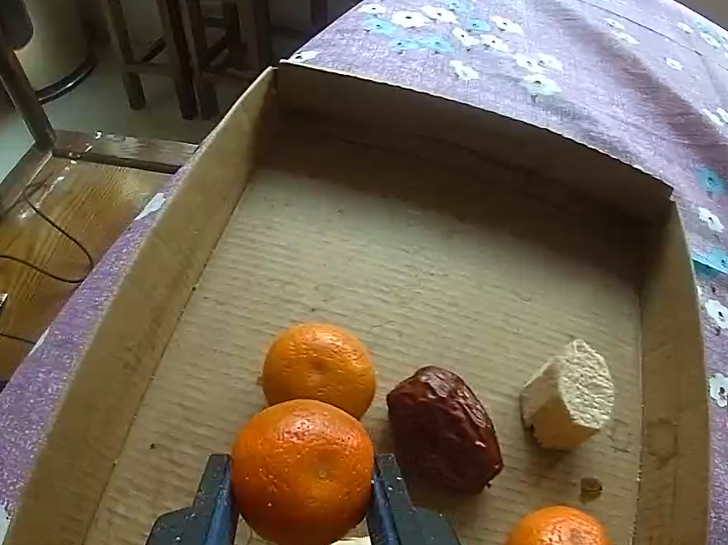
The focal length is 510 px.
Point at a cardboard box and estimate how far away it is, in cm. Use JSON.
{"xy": [463, 238], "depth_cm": 21.3}
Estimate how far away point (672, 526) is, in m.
0.140
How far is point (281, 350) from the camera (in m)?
0.154
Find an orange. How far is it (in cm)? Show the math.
Location: (301, 463)
Endpoints: (232, 468), (370, 480)
Size in the image = sqrt((370 - 232)**2 + (480 - 468)**2) = 139 px
Real size ~ 3.0 cm
Distance = focal length * real size / size in the image = 510 * 3.0 / 139 = 11.0 cm
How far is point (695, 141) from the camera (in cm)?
26.0
